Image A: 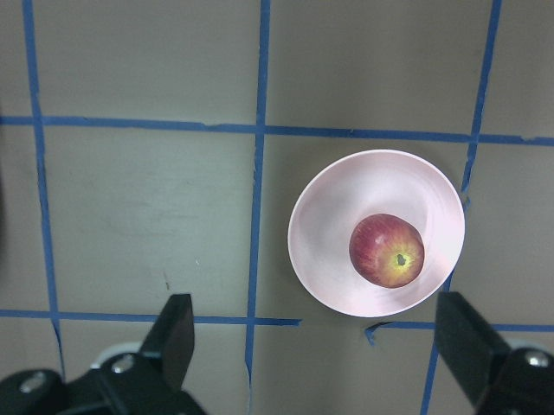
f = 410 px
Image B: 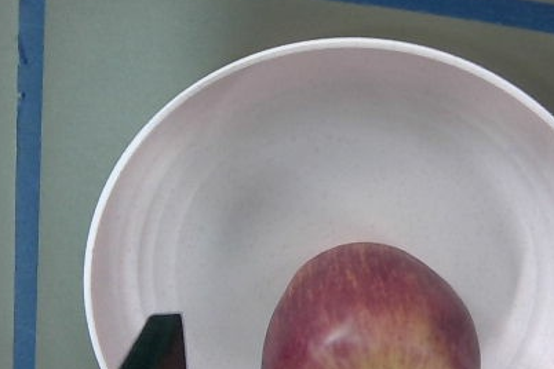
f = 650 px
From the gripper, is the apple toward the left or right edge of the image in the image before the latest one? right
